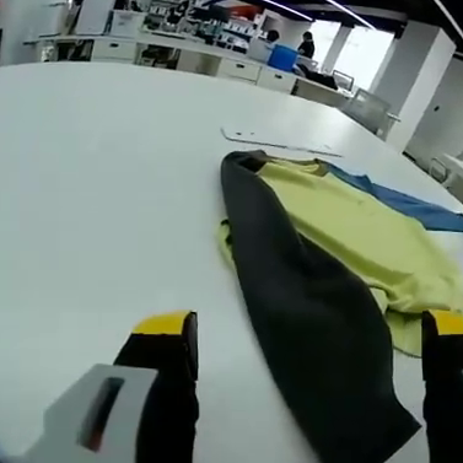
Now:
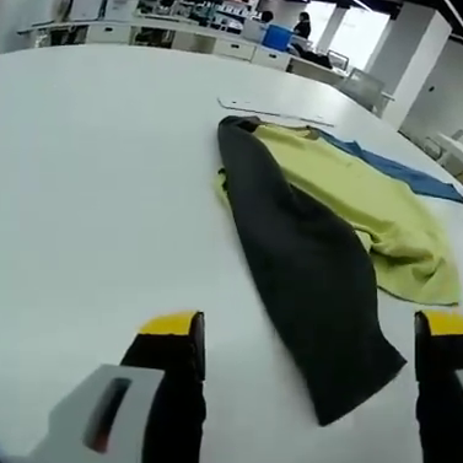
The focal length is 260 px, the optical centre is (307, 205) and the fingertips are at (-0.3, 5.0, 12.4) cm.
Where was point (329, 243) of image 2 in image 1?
[341, 308]
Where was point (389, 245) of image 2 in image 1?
[407, 302]
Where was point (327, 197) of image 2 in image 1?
[338, 247]
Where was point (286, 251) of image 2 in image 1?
[293, 313]
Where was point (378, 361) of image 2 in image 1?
[392, 428]
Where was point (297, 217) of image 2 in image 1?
[306, 276]
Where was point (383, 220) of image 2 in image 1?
[398, 271]
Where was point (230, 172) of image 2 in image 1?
[234, 223]
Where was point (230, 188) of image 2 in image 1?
[234, 243]
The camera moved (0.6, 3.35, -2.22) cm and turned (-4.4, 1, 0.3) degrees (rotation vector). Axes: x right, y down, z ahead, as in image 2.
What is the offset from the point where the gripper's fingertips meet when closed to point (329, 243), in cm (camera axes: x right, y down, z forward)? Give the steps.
In image 1: (341, 308)
Lens distortion: too large to triangulate
Depth: about 23.4 cm
Right of the camera = (x - centre x) * depth / focal length = (329 - 307) * 23.4 / 260 = 2.0 cm
Down from the camera = (y - centre y) * depth / focal length = (243 - 205) * 23.4 / 260 = 3.4 cm
From the fingertips = (right, down, depth) - fingertips = (2.0, 3.4, 23.4) - (-0.3, 5.0, 12.4) = (2.3, -1.6, 11.0) cm
Is that point where the fingertips would close? no
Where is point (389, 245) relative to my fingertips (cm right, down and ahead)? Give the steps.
In image 1: (407, 302)
Lens distortion: too large to triangulate
Depth: about 25.4 cm
Right of the camera: about 8.5 cm
Down from the camera: about 4.0 cm
From the fingertips = (right, down, depth) - fingertips = (8.5, 4.0, 25.4) - (-0.3, 5.0, 12.4) = (8.8, -1.0, 13.0) cm
Is that point where the fingertips would close? no
